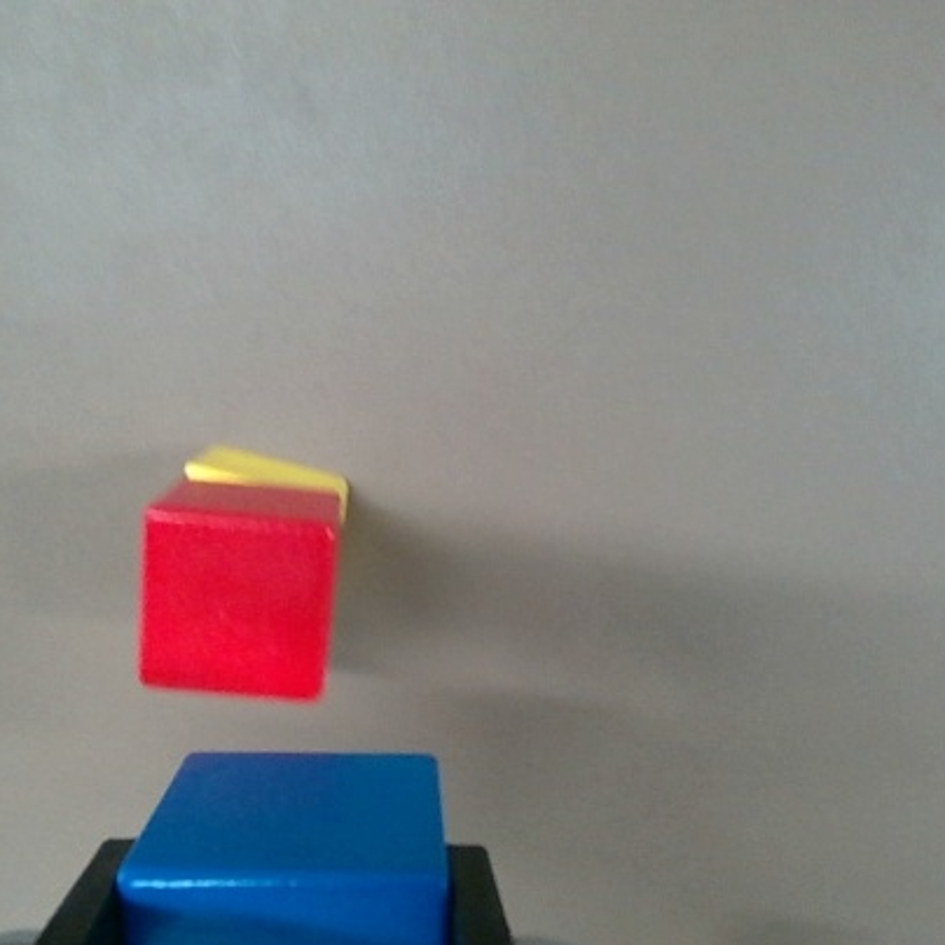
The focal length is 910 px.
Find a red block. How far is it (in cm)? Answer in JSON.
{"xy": [242, 560], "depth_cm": 22.8}
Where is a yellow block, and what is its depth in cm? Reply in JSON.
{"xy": [216, 466], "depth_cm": 28.4}
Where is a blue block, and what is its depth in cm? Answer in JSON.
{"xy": [284, 878], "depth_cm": 13.3}
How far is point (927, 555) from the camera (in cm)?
32.5
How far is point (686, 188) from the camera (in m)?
0.294
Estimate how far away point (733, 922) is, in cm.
36.5
